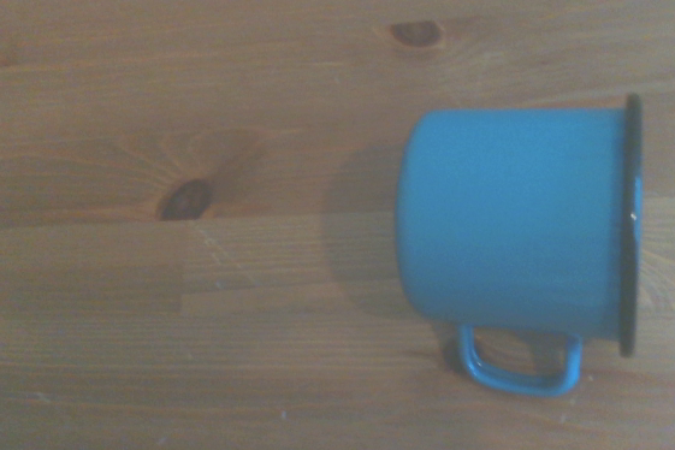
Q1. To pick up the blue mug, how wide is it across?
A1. 7.8 centimeters

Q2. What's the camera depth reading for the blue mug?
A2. 23.8 centimeters

